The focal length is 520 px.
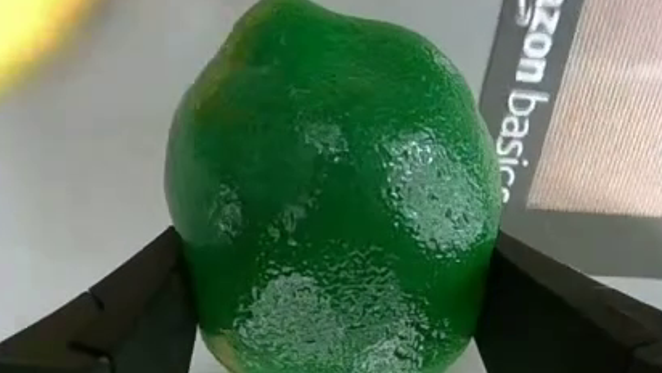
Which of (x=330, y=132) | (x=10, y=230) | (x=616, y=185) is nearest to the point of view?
(x=330, y=132)

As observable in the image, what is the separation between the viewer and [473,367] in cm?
20.6

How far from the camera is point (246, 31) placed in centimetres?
8.8

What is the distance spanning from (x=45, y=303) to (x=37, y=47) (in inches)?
3.67

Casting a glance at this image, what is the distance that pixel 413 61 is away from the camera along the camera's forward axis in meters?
0.086

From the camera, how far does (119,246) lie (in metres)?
0.170

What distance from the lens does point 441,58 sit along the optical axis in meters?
0.092

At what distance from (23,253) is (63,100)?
0.176 feet

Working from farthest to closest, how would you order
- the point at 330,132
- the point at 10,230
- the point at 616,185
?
the point at 616,185 > the point at 10,230 > the point at 330,132

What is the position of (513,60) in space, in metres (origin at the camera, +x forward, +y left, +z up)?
(0.170, -0.058, 0.040)

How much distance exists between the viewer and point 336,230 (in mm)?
79

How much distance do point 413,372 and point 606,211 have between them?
0.135 meters

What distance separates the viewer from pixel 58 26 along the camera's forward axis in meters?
0.120

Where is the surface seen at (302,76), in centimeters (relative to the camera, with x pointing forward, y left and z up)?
(8.0, 0.4, 1.7)

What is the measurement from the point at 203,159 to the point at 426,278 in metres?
0.040

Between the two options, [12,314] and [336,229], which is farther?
[12,314]

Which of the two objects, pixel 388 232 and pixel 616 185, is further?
pixel 616 185

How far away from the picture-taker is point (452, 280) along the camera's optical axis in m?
0.086

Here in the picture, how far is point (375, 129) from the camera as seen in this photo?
0.078 metres

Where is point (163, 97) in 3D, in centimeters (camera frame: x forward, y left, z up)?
(15.6, 5.1, 2.7)

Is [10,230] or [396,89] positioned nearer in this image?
[396,89]

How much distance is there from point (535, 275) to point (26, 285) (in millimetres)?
160
